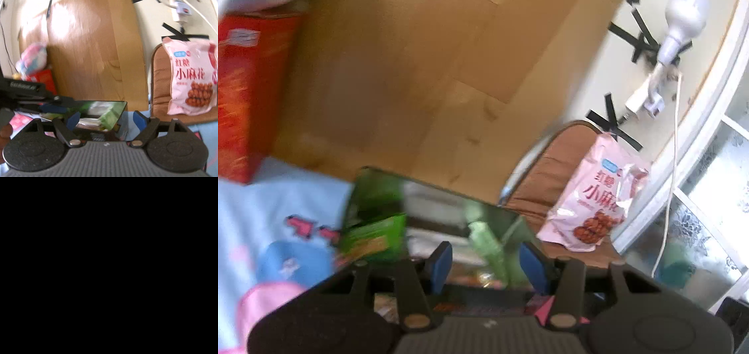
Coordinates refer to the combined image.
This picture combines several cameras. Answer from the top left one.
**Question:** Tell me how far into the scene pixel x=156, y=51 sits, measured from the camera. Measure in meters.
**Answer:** roughly 0.315 meters

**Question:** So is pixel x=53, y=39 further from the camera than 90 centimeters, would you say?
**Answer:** no

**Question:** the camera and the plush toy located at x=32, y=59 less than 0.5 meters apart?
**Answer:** yes

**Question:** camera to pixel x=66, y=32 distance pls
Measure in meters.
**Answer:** roughly 0.372 meters

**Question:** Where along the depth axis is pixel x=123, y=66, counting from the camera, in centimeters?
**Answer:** roughly 36.4 centimeters

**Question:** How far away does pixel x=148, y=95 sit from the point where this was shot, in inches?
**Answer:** roughly 15.2 inches

